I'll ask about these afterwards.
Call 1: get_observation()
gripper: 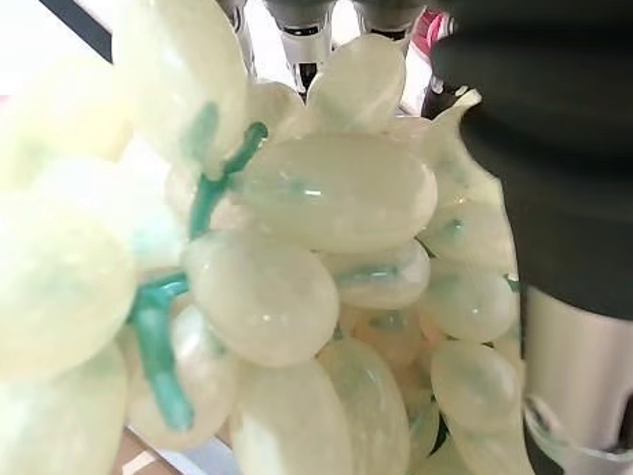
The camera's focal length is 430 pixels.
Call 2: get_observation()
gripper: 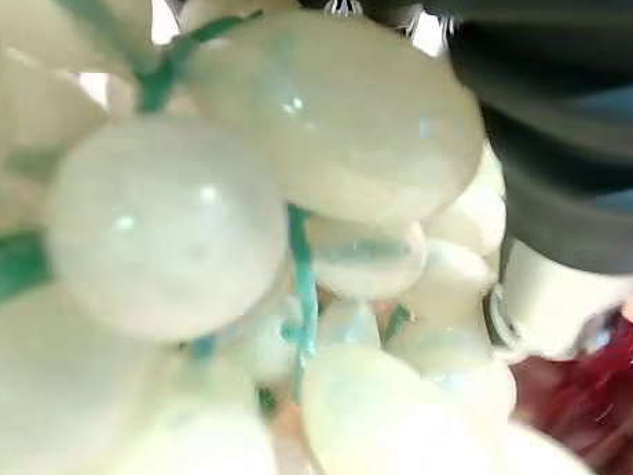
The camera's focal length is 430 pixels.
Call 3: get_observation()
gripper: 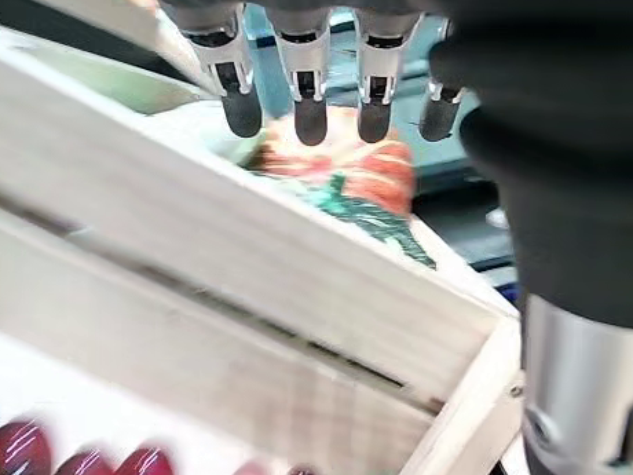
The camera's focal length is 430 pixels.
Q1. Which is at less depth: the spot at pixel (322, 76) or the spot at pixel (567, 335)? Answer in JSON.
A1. {"estimate": "spot at pixel (567, 335)"}

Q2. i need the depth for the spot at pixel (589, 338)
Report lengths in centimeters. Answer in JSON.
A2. {"estimate_cm": 5.7}

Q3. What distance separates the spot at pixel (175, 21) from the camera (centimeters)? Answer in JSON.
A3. {"estimate_cm": 10.5}

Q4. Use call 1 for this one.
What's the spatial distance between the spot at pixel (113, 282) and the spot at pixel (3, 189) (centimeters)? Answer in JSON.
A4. {"estimate_cm": 5.2}

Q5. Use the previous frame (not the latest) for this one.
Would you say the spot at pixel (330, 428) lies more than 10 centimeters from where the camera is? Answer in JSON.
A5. {"estimate": false}

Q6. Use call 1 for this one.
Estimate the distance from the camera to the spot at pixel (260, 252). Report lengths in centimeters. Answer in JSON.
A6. {"estimate_cm": 7.7}

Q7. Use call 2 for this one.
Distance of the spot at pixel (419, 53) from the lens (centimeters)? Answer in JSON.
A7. {"estimate_cm": 7.0}

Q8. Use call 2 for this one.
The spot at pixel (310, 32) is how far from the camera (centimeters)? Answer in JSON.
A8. {"estimate_cm": 6.9}

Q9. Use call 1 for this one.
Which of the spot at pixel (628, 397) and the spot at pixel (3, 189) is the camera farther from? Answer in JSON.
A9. {"estimate": "spot at pixel (3, 189)"}

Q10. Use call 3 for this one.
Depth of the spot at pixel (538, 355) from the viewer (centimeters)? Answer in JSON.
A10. {"estimate_cm": 6.5}

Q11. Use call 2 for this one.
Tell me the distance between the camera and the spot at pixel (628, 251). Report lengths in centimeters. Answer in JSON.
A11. {"estimate_cm": 6.1}

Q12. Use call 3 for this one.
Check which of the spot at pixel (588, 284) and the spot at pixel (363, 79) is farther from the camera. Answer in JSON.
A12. {"estimate": "spot at pixel (363, 79)"}

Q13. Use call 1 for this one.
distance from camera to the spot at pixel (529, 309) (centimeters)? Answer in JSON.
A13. {"estimate_cm": 6.6}

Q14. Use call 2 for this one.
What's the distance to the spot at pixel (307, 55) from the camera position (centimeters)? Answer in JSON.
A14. {"estimate_cm": 6.8}

